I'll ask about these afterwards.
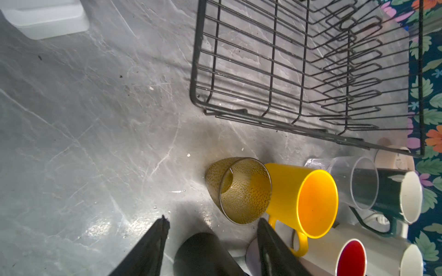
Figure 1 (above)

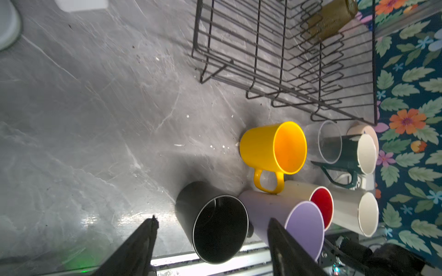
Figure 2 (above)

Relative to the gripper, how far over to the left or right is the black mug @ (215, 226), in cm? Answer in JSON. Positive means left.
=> {"left_cm": -0.9}
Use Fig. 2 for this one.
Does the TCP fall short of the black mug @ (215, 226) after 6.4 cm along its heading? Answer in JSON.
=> {"estimate": true}
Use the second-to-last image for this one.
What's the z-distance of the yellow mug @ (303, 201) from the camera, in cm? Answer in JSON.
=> {"estimate_cm": 24.9}
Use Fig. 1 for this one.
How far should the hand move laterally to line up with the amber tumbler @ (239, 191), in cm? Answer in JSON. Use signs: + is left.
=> {"left_cm": -4.4}
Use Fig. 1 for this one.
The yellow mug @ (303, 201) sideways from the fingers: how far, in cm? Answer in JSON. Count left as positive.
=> {"left_cm": -15.0}
